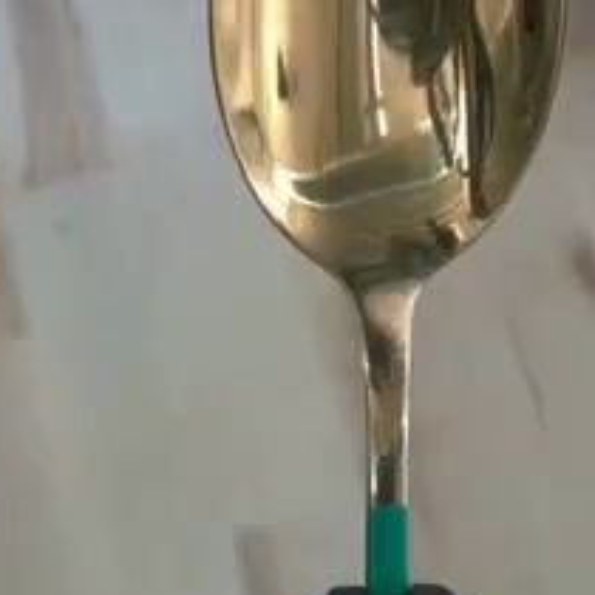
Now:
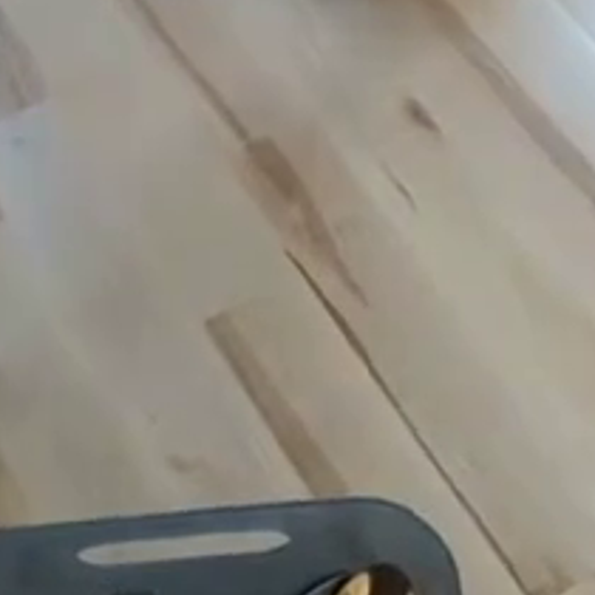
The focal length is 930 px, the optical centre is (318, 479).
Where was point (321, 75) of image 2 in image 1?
hidden
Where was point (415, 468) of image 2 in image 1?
out of view
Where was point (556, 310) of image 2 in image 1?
out of view
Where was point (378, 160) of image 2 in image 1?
[512, 333]
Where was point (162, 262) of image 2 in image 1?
[201, 436]
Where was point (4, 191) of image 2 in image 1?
[35, 295]
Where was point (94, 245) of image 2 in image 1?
[126, 394]
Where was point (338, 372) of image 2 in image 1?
out of view
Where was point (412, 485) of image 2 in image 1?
out of view
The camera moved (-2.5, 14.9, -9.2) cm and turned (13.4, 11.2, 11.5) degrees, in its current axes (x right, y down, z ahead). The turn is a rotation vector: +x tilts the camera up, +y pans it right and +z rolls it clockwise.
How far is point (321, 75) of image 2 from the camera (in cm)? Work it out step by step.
Match in image 1: hidden, so can't triangulate
Depth by eye ~ 39.8 cm
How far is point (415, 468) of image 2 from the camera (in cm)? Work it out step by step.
Match in image 1: out of view, so can't triangulate
Depth by eye ~ 33.1 cm
